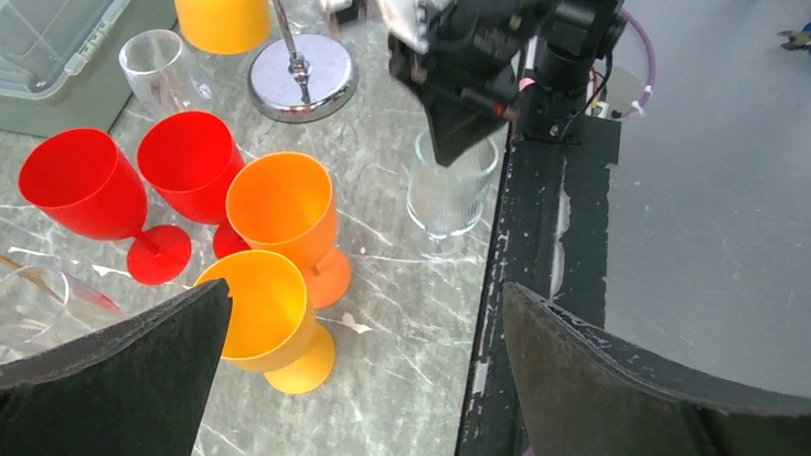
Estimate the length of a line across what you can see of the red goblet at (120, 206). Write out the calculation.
Actual size ≈ 18.1 cm
Edge pixels: (39, 147), (189, 256)
Size in the image = √((189 − 39)² + (256 − 147)²) = 185 px
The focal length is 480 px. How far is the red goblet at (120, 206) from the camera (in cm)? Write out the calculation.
Distance from the camera = focal length × actual size ÷ size in the image = 480 × 18.1 ÷ 185 = 47.0 cm
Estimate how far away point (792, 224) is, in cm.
51.1
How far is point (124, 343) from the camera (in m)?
0.093
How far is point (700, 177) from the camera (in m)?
0.543
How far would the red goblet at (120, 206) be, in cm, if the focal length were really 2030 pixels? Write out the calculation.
Distance from the camera = focal length × actual size ÷ size in the image = 2030 × 18.1 ÷ 185 = 198.6 cm
